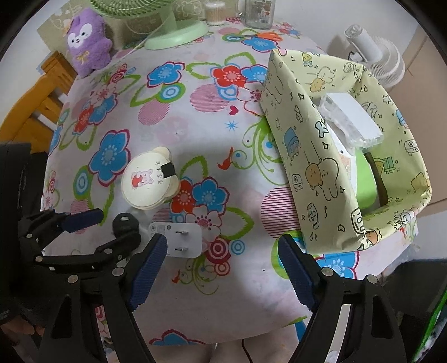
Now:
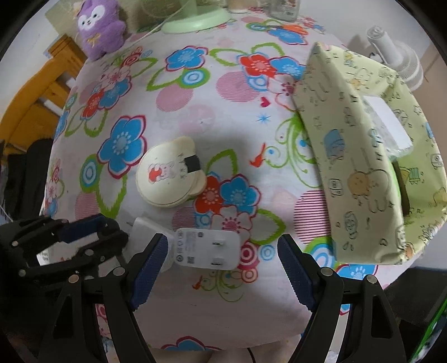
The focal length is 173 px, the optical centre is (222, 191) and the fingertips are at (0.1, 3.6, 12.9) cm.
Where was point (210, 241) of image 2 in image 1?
[176, 232]
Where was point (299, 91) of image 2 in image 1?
[263, 97]
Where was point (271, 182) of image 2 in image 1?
[239, 182]
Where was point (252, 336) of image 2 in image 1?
[232, 329]
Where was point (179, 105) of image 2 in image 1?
[158, 119]
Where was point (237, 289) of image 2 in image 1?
[212, 282]
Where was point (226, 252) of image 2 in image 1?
[190, 242]
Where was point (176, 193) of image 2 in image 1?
[155, 196]
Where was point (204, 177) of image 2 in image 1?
[178, 181]
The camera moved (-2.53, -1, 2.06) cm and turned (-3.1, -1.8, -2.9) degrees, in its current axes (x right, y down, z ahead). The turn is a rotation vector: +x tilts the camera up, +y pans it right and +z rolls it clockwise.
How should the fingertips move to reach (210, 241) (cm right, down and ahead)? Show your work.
Match in image 1: (176, 232)
Lens distortion: small
Without the rotation = (176, 232) rotated by (3.1, 1.8, 2.9) degrees = (180, 220)
Parallax in x = 180 - 210 = -30 px
Pixels from centre = 180 - 222 = -42 px
Depth = (focal length * move right - pixels from centre * move ahead) / parallax = (173 * (-2.53) - (-42) * 2.06) / (-30) = (-437.69 - (-86.52)) / (-30) = -351.17 / (-30) = 11.7 cm
Right of the camera = (x - centre x) * depth / focal length = (210 - 222) * 11.7 / 173 = -0.8 cm
Down from the camera = (y - centre y) * depth / focal length = (241 - 191) * 11.7 / 173 = 3.4 cm
Offset = (right, down, depth) - fingertips = (-0.8, 3.4, 11.7) - (0.1, 3.6, 12.9) = (-0.9, -0.2, -1.2) cm
Is that point where the fingertips would close? yes
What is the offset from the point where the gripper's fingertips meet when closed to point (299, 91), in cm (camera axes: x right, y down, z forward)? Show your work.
Match in image 1: (263, 97)
Lens distortion: too large to triangulate
Depth by eye: about 16.3 cm
Right of the camera: about 9.1 cm
Down from the camera: about -11.7 cm
Offset = (right, down, depth) - fingertips = (9.1, -11.7, 16.3) - (0.1, 3.6, 12.9) = (9.0, -15.3, 3.4) cm
Is that point where the fingertips would close? no
